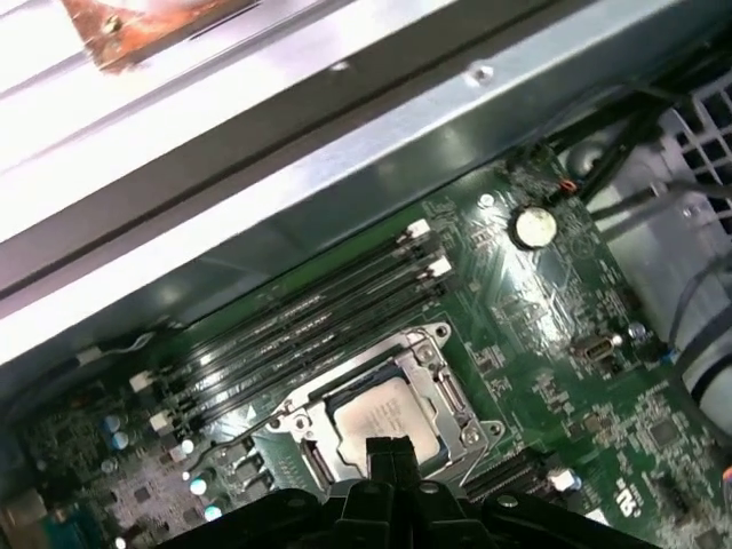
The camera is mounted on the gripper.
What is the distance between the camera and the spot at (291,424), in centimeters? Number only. 21.9
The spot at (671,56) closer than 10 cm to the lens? Nope
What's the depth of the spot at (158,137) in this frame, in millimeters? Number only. 254
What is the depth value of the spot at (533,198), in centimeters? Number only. 23.1
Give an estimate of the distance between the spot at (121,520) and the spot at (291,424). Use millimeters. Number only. 97
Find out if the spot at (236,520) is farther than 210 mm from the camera Nope
